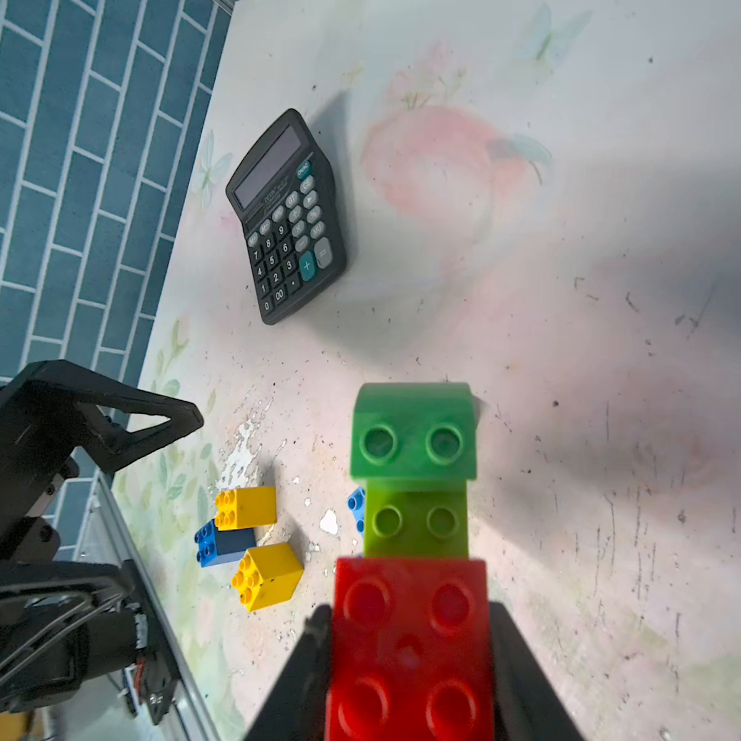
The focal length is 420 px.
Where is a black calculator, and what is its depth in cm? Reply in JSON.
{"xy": [280, 189], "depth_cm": 40.1}
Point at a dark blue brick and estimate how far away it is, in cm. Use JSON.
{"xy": [144, 73], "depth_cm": 60.6}
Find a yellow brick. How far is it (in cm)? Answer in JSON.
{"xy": [268, 575], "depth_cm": 32.5}
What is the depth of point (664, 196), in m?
0.214
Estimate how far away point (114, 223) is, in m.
0.639
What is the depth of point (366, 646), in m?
0.082
